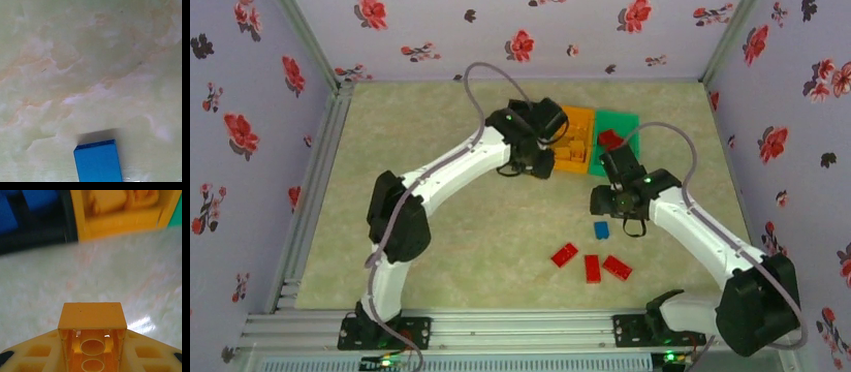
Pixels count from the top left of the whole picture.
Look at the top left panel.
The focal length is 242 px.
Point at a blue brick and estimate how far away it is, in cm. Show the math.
Pixel: (99, 169)
Endpoints: (78, 175), (120, 167)
Apparent size = sqrt((120 - 78)^2 + (175 - 167)^2) = 43 px
Actual size: about 3.2 cm
Depth = focal length * actual size / apparent size = 242 * 3.2 / 43 = 18.0 cm
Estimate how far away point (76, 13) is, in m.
0.19
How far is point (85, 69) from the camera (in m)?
0.19
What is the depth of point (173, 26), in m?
0.18
